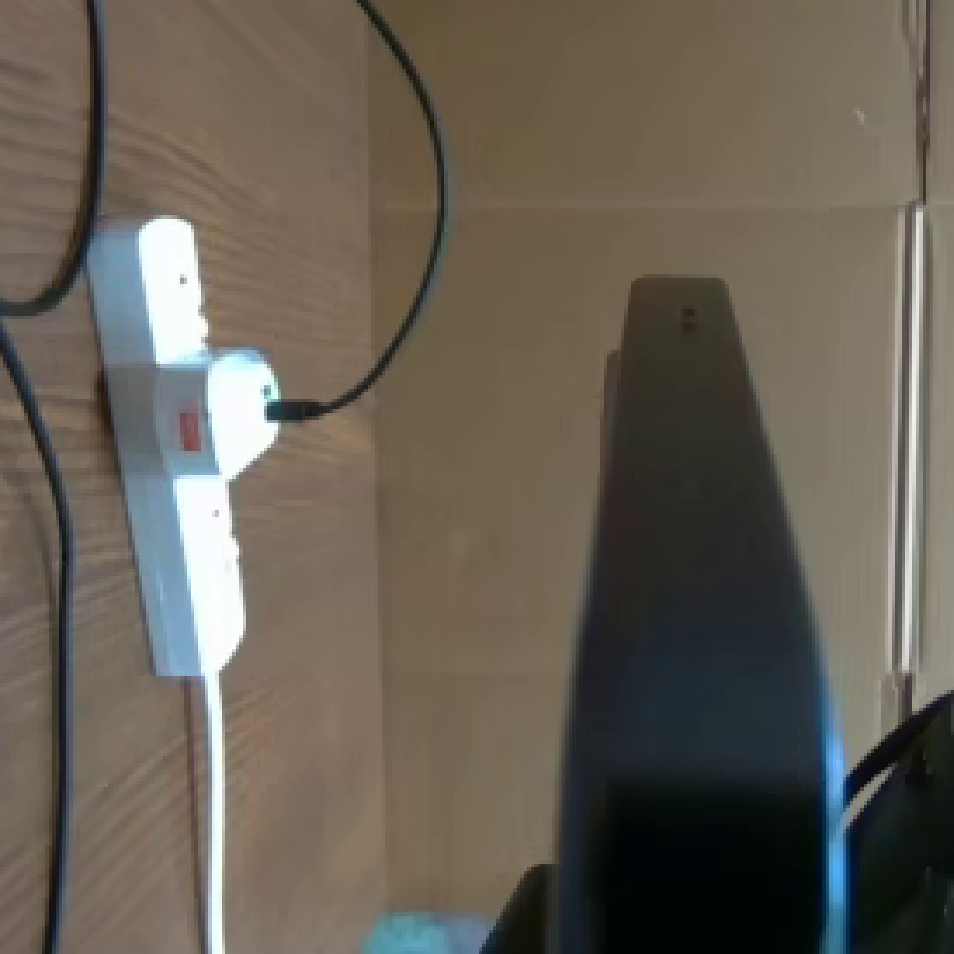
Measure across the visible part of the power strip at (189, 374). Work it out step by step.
True size ~ 20.1 cm
Edge pixels: (164, 221), (235, 649)
Size in the image = sqrt((235 - 164)**2 + (649 - 221)**2) = 434 px
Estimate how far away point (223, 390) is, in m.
0.466
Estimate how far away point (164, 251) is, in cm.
46.9
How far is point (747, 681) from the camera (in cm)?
6.3
